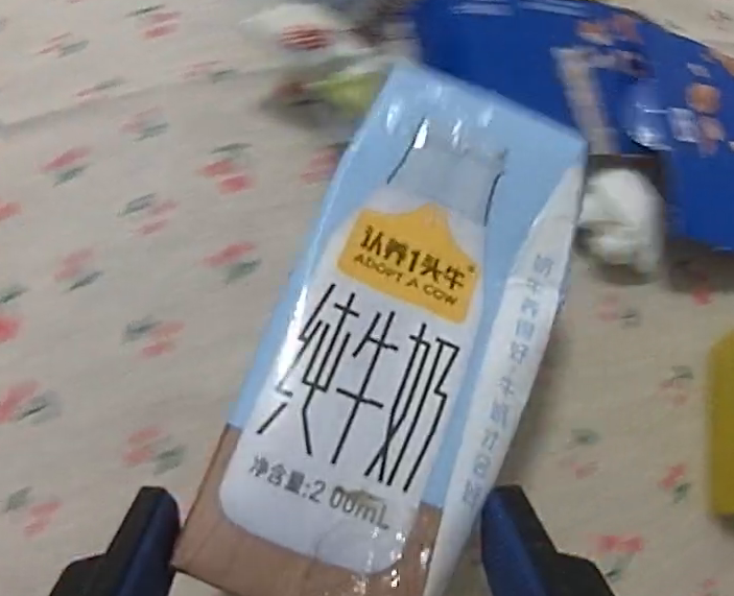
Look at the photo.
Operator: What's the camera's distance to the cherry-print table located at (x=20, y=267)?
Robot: roughly 17.8 centimetres
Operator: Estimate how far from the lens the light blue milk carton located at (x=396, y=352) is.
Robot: roughly 11.4 centimetres
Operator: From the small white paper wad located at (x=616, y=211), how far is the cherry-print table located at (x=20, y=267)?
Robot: roughly 18.8 centimetres
